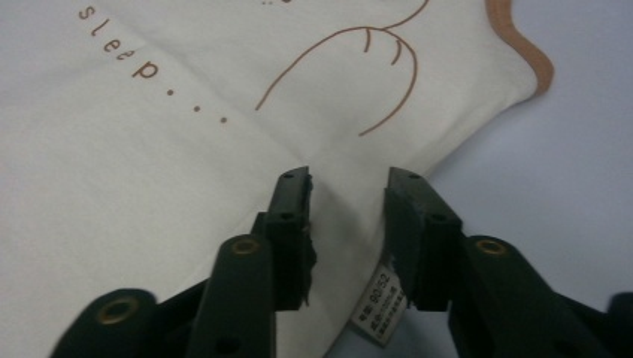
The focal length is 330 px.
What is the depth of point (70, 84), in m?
0.14
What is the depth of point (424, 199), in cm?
7.7
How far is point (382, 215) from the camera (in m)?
0.09
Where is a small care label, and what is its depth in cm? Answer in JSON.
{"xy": [381, 297], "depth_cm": 9.9}
